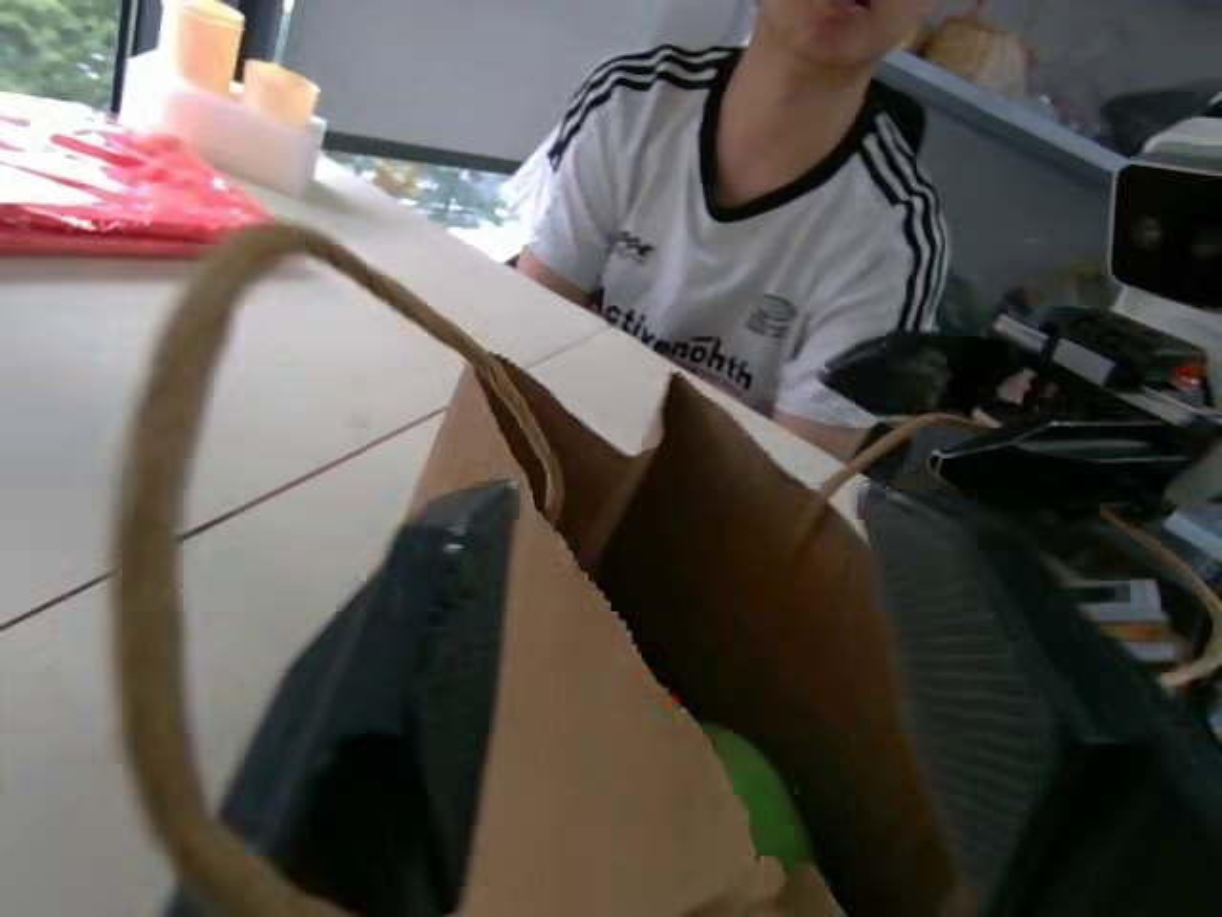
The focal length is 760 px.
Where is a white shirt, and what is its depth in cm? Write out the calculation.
Position in the image: (757, 291)
Edge pixels: (567, 110), (932, 318)
Size in the image = sqrt((932 - 567)^2 + (318 - 110)^2) = 420 px
True size: about 43.5 cm
Depth = focal length * true size / size in the image = 760 * 43.5 / 420 = 78.7 cm
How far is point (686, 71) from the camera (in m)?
0.771
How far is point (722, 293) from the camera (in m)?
0.805
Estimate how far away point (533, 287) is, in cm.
76.3
